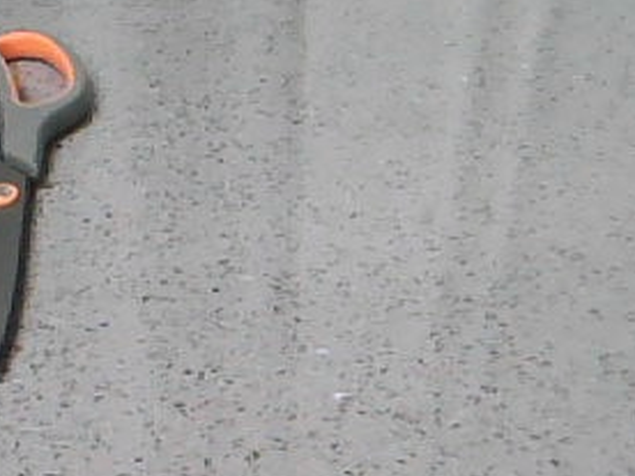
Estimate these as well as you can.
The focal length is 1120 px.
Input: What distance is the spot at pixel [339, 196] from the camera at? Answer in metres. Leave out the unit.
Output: 0.374
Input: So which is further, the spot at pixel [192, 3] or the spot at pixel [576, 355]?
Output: spot at pixel [192, 3]
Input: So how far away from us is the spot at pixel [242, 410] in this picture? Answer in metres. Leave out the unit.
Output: 0.287
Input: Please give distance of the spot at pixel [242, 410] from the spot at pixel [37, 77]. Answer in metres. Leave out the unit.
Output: 0.211
